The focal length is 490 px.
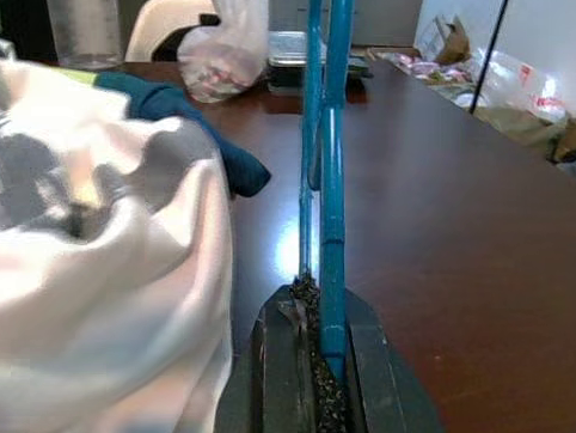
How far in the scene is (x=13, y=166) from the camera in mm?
151

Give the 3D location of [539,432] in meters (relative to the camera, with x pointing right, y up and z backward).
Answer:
(0.117, -0.101, -0.226)

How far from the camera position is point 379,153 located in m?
0.510

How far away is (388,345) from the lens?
0.273ft

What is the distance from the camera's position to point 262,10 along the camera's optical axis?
1.996ft

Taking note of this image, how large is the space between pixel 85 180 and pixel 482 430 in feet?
0.666

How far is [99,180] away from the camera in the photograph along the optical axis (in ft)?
0.518

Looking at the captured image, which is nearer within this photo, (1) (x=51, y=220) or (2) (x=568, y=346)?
(1) (x=51, y=220)

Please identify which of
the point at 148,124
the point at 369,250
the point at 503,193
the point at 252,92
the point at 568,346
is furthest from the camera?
the point at 252,92

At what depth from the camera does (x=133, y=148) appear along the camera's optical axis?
0.176 metres

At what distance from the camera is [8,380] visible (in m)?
0.103

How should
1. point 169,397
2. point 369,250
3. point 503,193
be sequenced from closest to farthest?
point 169,397 < point 369,250 < point 503,193

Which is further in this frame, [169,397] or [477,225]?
[477,225]

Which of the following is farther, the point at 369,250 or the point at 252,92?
the point at 252,92

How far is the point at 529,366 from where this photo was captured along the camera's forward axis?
0.263 meters

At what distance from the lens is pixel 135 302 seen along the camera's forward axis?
0.434 feet

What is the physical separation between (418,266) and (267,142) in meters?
0.226

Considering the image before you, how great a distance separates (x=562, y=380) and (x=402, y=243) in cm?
13.7

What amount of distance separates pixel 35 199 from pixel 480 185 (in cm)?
41.9

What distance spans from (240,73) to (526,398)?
0.488 m

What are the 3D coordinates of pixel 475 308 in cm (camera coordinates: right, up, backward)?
(11.6, -5.7, -30.2)

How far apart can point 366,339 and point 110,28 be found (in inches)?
24.01

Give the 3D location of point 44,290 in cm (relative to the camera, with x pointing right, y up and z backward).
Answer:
(-5.7, -1.7, -11.0)
